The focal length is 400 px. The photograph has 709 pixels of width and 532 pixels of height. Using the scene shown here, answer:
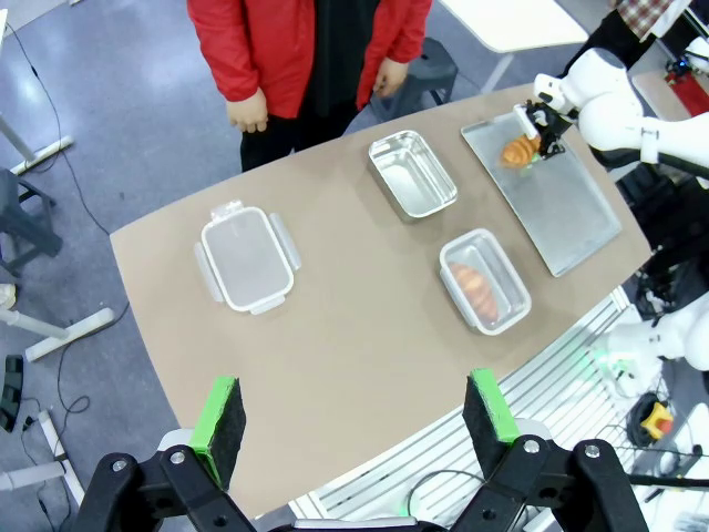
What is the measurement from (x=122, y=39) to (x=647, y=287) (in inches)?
136.62

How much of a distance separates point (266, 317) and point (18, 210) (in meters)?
1.327

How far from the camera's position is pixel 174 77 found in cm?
185.2

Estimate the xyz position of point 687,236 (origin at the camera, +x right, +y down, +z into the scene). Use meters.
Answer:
(1.691, -0.180, 1.532)

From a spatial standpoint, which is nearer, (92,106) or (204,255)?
(204,255)

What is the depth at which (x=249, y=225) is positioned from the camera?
29.17 inches

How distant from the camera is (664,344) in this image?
74.6cm

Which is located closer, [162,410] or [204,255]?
[204,255]

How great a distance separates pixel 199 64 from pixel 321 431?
204.3 cm

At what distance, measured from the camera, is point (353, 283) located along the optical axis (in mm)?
744

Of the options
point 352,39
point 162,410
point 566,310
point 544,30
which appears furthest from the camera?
point 162,410

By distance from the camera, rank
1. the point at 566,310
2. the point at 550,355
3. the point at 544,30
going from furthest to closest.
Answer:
the point at 544,30
the point at 550,355
the point at 566,310

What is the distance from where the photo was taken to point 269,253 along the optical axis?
0.732 meters

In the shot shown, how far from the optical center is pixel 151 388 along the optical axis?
1432 millimetres

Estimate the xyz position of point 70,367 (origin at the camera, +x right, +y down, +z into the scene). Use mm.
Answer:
(-1218, 409, 1390)

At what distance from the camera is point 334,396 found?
0.678m

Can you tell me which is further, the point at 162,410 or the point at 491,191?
the point at 162,410

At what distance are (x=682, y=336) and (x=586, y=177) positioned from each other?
0.478 meters

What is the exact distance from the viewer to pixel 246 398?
2.145 ft

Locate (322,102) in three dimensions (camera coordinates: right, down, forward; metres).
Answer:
(-0.067, -0.363, 0.810)

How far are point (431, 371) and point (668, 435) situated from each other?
87.6cm

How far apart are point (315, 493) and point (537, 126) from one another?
0.919 metres

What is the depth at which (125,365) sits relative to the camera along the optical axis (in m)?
1.439
